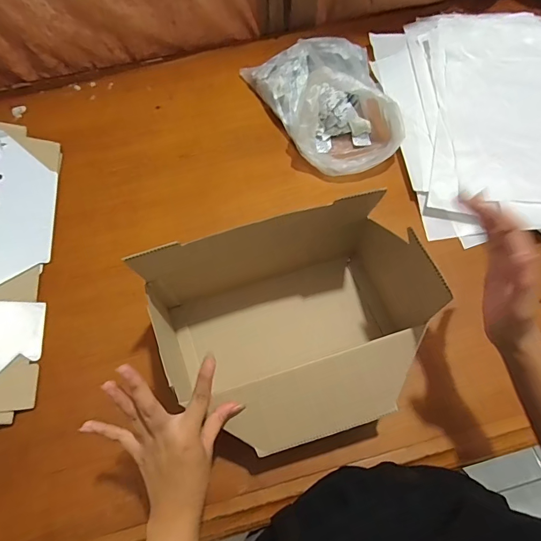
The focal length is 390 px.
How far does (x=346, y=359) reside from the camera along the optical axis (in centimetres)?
42.2

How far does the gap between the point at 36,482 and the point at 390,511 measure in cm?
40.8

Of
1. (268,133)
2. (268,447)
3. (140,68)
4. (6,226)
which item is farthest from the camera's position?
(140,68)

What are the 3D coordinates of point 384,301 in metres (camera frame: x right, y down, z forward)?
(0.155, 0.043, 0.534)

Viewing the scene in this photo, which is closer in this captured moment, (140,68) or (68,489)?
(68,489)

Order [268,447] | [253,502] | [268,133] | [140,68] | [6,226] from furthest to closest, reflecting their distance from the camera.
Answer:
[140,68]
[268,133]
[6,226]
[253,502]
[268,447]

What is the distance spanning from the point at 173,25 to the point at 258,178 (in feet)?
1.017

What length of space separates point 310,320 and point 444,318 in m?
0.181

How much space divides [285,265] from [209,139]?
0.845ft

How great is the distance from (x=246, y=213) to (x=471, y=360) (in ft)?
1.229

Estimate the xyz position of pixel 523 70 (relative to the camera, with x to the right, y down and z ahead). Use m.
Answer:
(0.402, -0.317, 0.624)

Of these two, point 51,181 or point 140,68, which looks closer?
point 51,181

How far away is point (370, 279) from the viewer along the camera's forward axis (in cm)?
54.7

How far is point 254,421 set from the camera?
406 mm

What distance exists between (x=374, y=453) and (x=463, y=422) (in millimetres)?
118

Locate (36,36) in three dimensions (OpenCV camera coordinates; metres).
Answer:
(-0.371, -0.371, 0.623)

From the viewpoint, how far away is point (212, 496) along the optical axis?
45.3 centimetres

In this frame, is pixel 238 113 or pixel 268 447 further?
pixel 238 113

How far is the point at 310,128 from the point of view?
0.612m

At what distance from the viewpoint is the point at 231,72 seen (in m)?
0.708

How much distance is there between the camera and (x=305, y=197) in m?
0.603

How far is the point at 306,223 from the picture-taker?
0.573 meters

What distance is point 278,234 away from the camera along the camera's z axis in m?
0.573
